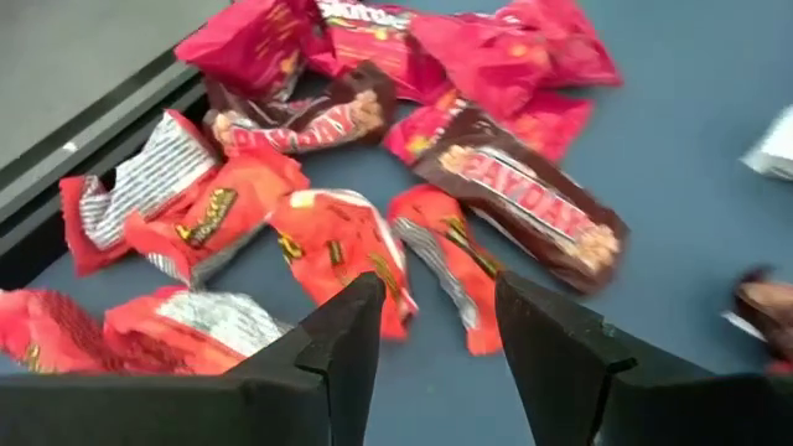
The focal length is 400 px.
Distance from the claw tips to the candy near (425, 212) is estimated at 0.057 m.
